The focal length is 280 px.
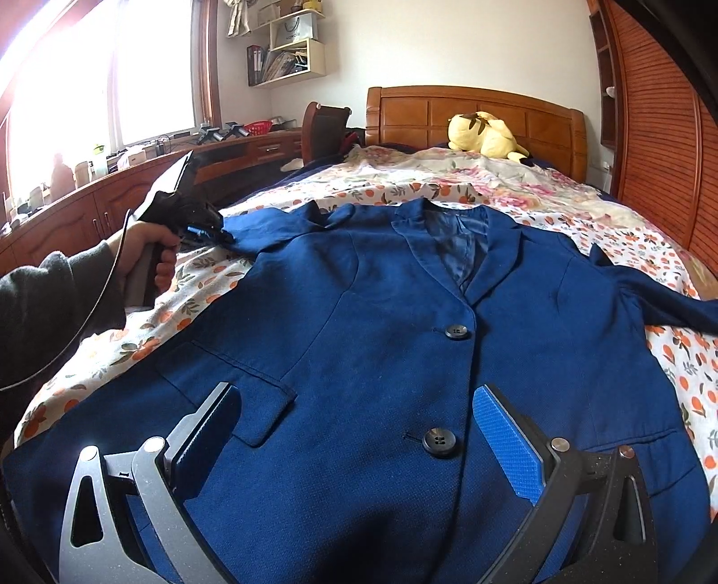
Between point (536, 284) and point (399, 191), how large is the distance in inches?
16.30

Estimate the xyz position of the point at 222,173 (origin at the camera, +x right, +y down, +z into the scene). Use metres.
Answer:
(-0.645, -0.645, 1.130)

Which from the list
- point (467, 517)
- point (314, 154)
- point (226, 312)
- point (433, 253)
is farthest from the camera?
point (314, 154)

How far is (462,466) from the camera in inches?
4.78

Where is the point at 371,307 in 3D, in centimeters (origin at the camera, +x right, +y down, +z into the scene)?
(1.2, -0.1, 25.1)

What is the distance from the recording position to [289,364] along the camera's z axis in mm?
194

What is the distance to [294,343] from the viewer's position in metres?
0.21

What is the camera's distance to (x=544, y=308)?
0.22 meters

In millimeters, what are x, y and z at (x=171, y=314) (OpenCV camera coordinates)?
(-198, 7, 255)

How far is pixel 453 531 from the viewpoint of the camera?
0.305 feet

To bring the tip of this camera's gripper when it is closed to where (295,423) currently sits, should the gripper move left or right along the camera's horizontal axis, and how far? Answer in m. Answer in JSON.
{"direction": "left", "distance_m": 0.038}

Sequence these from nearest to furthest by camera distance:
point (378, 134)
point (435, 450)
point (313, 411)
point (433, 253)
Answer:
point (435, 450) → point (313, 411) → point (433, 253) → point (378, 134)

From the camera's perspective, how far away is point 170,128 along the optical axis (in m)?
1.15

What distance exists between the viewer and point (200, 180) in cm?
103.1

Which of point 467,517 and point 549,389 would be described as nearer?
point 467,517

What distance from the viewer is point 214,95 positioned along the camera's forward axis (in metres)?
1.22

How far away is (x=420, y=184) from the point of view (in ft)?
1.95

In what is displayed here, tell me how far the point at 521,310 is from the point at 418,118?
161.5 cm

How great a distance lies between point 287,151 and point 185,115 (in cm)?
74.8

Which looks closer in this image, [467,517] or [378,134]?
[467,517]

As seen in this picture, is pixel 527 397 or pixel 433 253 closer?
pixel 527 397

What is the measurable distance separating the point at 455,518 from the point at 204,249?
424mm

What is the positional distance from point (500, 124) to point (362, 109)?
923mm

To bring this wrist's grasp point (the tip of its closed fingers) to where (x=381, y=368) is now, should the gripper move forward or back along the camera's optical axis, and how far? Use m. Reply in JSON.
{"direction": "forward", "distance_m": 0.055}

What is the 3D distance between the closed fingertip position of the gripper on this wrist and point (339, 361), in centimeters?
6.5

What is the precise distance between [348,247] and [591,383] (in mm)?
296

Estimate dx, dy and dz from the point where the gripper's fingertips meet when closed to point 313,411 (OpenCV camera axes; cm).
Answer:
(-2.7, 2.5, 3.1)
